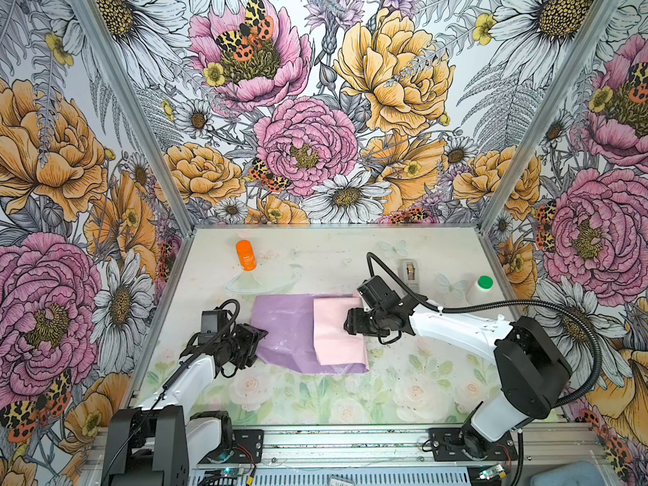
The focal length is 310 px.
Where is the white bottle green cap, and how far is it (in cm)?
(485, 283), 94.3 cm
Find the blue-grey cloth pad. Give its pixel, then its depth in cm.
(579, 475), 68.6 cm
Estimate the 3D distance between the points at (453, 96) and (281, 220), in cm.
73.7
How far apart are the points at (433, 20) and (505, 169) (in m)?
0.56
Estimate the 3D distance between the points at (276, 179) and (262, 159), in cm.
9.1
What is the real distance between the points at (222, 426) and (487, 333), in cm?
56.3
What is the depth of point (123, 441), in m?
0.42
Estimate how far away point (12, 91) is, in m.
0.57
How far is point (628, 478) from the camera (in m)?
0.69
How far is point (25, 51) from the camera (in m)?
0.60
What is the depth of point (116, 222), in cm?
85.5
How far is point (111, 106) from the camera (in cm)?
84.5
